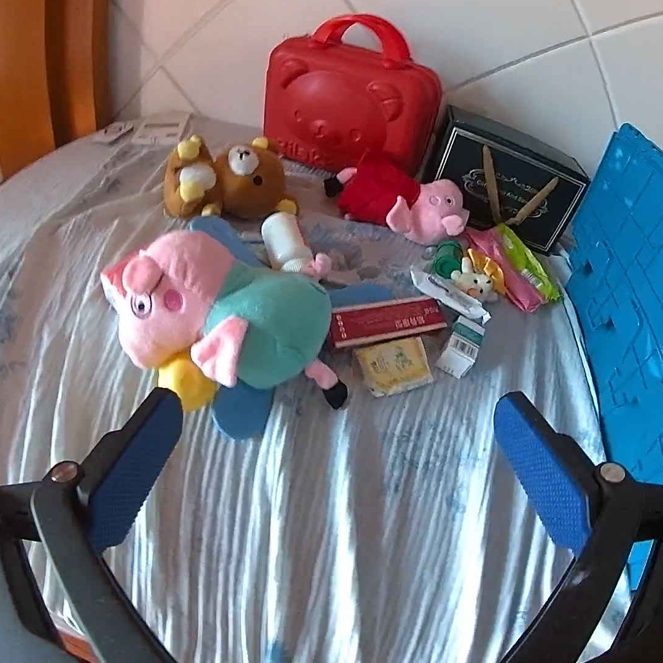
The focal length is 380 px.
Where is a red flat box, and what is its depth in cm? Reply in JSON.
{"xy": [386, 323], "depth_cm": 40.6}
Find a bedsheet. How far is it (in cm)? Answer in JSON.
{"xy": [337, 514], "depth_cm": 27.1}
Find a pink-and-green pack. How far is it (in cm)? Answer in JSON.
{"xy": [515, 262], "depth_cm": 57.1}
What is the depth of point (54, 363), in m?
0.301
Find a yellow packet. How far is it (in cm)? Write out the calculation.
Position in the image: (395, 368)
Endpoints: (388, 341), (400, 393)
Size in pixels = √((400 - 388)² + (393 - 341)²) = 53 px
True size ≈ 5.6 cm
Depth = focal length × true size / size in pixels = 380 × 5.6 / 53 = 40.2 cm
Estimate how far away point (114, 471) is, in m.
0.067
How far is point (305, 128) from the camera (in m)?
0.591
